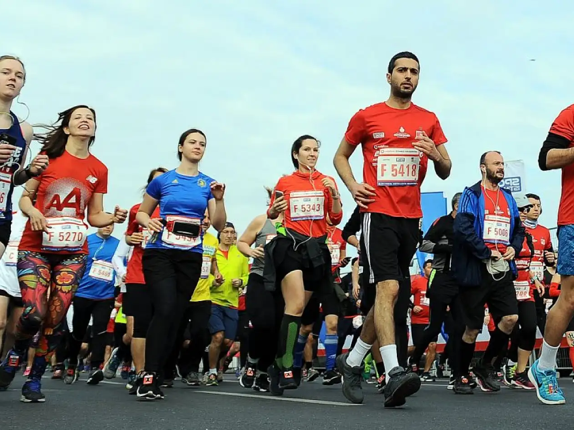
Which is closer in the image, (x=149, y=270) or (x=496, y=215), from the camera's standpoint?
(x=149, y=270)

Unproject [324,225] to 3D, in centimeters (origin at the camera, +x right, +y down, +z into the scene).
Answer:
(37, 10, 896)

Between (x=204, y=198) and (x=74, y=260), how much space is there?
1.48 meters

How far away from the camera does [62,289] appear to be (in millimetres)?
6772

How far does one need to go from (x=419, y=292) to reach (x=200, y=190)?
26.5 ft

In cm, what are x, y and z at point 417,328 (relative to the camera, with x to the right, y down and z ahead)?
(207, 180, 1446)

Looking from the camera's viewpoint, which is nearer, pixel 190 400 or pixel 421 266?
pixel 190 400

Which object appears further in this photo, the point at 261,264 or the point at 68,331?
the point at 68,331

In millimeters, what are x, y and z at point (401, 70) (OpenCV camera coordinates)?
(859, -1086, 6870)

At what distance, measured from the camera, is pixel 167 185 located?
25.9 ft

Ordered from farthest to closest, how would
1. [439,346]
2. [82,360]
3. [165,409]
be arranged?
[82,360] > [439,346] > [165,409]

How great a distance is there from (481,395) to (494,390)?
0.85 meters

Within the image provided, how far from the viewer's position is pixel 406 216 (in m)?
6.58

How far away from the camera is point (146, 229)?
25.1 ft

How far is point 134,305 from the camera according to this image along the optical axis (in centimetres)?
967

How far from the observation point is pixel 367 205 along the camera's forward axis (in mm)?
6606

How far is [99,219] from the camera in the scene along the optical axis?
24.0ft

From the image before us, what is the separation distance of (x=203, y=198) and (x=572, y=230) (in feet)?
10.4

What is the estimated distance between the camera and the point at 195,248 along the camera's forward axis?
7.68 metres

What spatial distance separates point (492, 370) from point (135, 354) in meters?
3.84

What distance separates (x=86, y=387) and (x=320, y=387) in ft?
8.68

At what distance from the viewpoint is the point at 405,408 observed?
600 centimetres

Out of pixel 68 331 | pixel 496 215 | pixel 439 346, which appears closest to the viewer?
pixel 496 215
